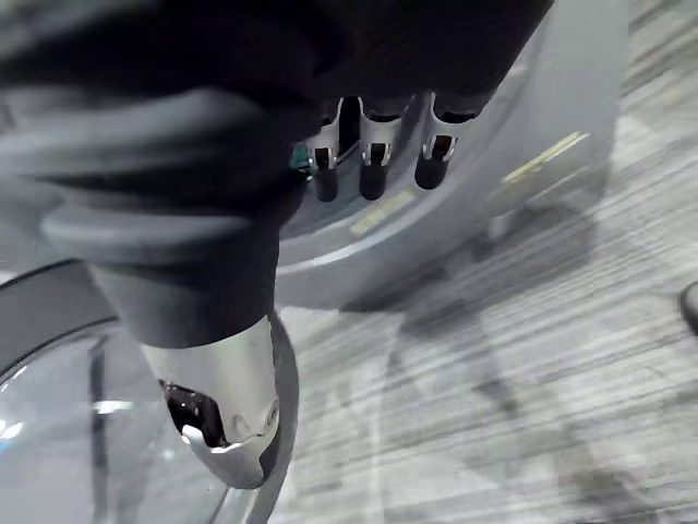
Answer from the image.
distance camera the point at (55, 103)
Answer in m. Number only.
0.048
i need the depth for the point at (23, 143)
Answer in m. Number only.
0.051
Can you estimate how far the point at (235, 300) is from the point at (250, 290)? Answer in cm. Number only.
0.4
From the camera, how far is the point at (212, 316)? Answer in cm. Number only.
6.5
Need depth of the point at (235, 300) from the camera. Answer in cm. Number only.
6.8
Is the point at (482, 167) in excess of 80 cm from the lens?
no
